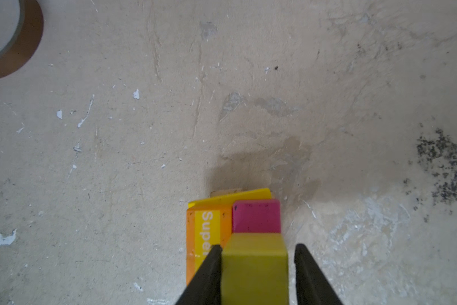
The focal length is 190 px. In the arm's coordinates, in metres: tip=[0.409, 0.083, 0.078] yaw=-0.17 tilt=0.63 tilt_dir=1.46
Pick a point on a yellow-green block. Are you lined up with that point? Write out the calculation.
Yellow-green block: pixel (255, 255)
Spot straight below the gripper: (255, 256)
Offset right in the image ≈ 0.000 m
Offset up in the image ≈ 0.005 m
Image right, in the arm's axes = (cos(yaw), sin(yaw)) = (cos(-0.17), sin(-0.17)) = (0.986, -0.169)
Image up, in the arm's axes = (-sin(yaw), cos(yaw)) = (0.169, 0.986)
Move = offset right · image right + offset up · image up = 0.000 · (0.986, -0.169) + 0.005 · (0.169, 0.986) = (0.001, 0.005) m
New position = tip + move = (0.409, 0.083) + (0.001, 0.005) = (0.410, 0.088) m
Distance to move = √(0.001² + 0.005²) = 0.005 m
Lined up (within 0.02 m)? 0.005 < 0.02, so yes
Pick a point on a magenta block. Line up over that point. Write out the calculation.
Magenta block: pixel (257, 214)
Spot straight below the gripper: (255, 256)
Offset right in the image ≈ 0.000 m
Offset up in the image ≈ 0.016 m
Image right, in the arm's axes = (cos(yaw), sin(yaw)) = (cos(-0.17), sin(-0.17)) = (0.986, -0.169)
Image up, in the arm's axes = (-sin(yaw), cos(yaw)) = (0.169, 0.986)
Move = offset right · image right + offset up · image up = 0.000 · (0.986, -0.169) + 0.016 · (0.169, 0.986) = (0.003, 0.016) m
New position = tip + move = (0.409, 0.083) + (0.003, 0.016) = (0.412, 0.099) m
Distance to move = √(0.003² + 0.016²) = 0.016 m
Lined up already (within 0.02 m)? 0.016 < 0.02, so yes
